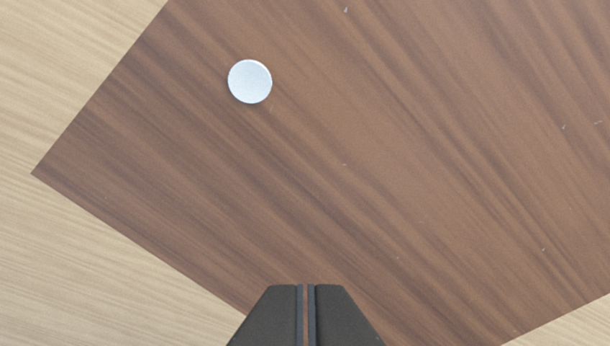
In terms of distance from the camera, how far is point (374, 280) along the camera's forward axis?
0.745 feet

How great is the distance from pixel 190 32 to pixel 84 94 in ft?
0.189

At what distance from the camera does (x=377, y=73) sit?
0.538 feet

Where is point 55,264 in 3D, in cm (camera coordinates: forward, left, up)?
(22.1, 14.6, -5.4)

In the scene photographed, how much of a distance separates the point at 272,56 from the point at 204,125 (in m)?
0.046

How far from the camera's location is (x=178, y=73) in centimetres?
16.4

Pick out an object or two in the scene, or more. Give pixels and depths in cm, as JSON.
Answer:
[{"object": "coin", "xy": [249, 81], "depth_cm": 16.4}]

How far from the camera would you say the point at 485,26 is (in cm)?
15.4

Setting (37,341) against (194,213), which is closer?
(194,213)

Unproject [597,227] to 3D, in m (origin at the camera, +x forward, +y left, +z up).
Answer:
(0.206, -0.159, -0.030)

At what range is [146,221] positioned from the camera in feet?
0.673

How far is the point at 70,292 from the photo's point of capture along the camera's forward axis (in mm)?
233

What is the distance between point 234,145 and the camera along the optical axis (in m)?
0.182

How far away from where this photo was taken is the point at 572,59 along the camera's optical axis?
0.528 feet

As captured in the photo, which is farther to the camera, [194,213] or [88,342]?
[88,342]

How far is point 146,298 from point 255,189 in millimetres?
109

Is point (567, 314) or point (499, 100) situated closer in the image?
point (499, 100)

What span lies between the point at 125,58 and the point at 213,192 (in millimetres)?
74
